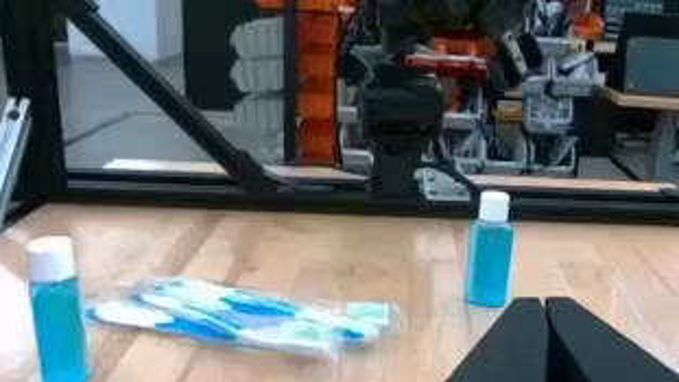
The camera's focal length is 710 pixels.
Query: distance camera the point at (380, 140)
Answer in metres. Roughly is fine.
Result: about 0.76 m
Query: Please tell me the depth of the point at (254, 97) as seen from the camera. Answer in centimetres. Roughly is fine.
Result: about 287 cm
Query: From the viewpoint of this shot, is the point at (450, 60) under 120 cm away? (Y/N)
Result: N
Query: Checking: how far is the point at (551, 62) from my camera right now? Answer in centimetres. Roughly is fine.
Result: about 224 cm
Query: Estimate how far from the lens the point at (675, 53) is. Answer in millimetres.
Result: about 2169 mm
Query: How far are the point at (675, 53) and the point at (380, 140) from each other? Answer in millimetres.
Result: about 1809 mm
